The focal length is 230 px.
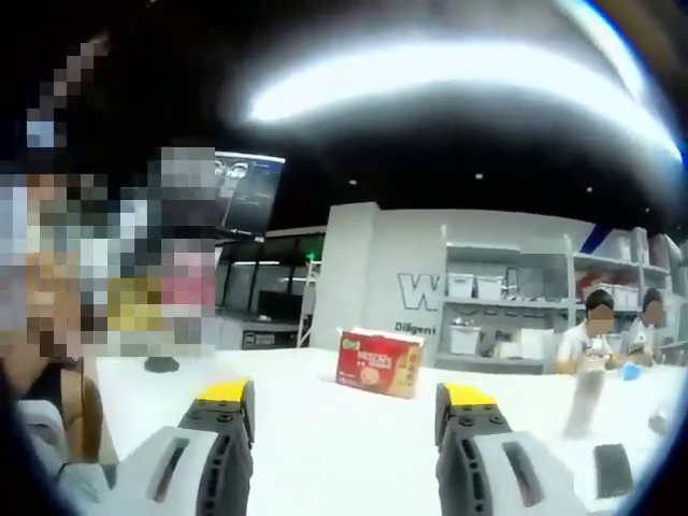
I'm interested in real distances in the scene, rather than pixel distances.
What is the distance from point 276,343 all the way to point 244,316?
0.509 m

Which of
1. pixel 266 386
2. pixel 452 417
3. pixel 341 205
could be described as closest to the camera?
pixel 452 417

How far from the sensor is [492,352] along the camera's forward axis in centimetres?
180.6

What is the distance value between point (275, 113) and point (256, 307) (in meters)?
3.639

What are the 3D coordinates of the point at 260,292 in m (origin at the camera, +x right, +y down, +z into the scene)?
(-1.625, 0.276, 4.173)

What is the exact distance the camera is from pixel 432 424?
0.392 metres

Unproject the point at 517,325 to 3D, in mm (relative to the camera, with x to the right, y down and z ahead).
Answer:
(2056, 556, 2110)

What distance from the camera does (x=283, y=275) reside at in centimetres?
417.4

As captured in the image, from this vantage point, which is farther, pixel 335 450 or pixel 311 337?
pixel 311 337

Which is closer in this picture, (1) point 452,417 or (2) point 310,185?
(1) point 452,417

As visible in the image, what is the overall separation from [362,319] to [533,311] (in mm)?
2216

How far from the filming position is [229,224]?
72.6 cm

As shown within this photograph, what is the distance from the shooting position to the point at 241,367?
63.0 cm

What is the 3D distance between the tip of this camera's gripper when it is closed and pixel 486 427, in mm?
80

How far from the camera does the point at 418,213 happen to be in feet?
9.691

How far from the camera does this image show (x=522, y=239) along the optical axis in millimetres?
2253

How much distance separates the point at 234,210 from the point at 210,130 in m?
2.043

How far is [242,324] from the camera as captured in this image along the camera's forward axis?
85.79 inches

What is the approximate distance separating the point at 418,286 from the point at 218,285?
4.288 meters

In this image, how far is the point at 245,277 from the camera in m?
4.548

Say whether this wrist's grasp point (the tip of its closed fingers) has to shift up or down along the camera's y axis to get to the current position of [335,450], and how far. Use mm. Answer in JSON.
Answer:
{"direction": "down", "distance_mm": 209}

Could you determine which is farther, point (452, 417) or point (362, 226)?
point (362, 226)

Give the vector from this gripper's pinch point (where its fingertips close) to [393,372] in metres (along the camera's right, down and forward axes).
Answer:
(0.124, 0.206, 0.460)

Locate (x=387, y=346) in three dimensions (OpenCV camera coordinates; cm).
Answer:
(11.8, 19.1, 61.2)

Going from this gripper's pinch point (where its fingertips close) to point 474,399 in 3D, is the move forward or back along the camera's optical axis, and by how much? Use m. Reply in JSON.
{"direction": "back", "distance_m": 0.046}

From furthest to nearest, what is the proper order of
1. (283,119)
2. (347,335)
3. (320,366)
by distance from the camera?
(283,119), (320,366), (347,335)

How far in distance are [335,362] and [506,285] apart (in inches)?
94.54
